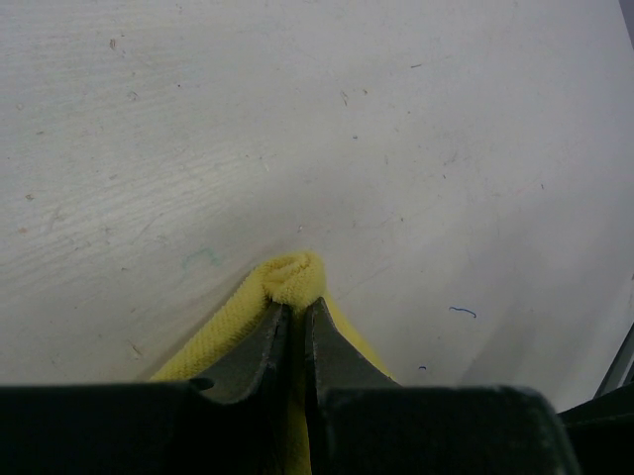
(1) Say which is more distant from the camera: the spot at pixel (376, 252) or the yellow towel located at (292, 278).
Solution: spot at pixel (376, 252)
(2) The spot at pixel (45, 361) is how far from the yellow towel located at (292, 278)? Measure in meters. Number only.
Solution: 0.080
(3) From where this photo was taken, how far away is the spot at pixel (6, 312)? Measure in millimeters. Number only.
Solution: 109
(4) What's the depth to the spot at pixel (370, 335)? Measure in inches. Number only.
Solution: 7.1
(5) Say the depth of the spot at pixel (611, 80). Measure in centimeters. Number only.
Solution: 39.8
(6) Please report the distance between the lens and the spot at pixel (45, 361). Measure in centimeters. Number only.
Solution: 11.2
